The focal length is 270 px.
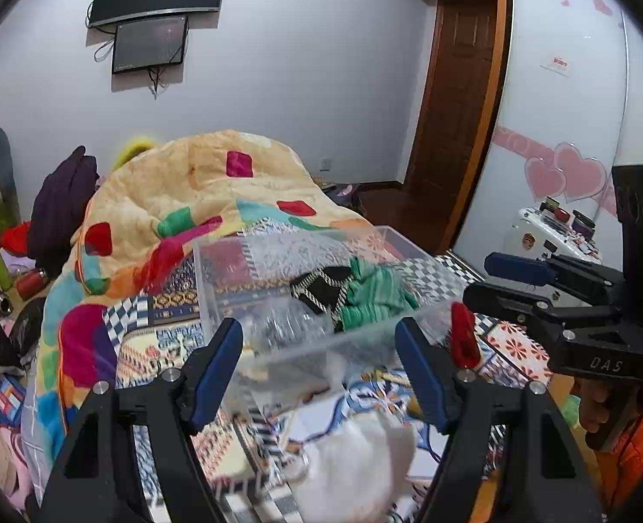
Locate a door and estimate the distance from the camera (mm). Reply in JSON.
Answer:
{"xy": [453, 105], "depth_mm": 1633}

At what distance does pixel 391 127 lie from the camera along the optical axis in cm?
200.5

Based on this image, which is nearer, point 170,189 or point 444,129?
point 170,189

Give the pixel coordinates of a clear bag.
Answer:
(294,325)

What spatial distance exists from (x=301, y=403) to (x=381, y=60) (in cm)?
217.0

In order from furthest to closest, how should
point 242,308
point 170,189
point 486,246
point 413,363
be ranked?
point 486,246, point 170,189, point 242,308, point 413,363

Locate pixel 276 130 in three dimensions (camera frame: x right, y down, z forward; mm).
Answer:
(-291, -841, 1550)

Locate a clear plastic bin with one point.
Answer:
(319,355)

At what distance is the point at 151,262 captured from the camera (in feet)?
1.412

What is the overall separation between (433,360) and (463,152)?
6.976 ft

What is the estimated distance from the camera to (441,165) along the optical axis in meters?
1.931

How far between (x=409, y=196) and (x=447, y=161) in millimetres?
532

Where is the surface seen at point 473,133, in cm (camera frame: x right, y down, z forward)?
(114.1, -94.4, 157.9)

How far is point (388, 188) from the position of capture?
237.8 cm

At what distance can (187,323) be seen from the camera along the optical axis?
9.92 inches

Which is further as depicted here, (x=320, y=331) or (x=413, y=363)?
(x=320, y=331)

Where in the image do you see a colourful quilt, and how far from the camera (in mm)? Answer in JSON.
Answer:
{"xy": [199, 200], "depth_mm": 593}

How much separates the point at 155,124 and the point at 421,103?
2050 millimetres

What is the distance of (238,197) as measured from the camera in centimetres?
61.3

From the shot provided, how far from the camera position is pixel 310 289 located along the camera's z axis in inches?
11.47

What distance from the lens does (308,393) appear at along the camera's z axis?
210 millimetres
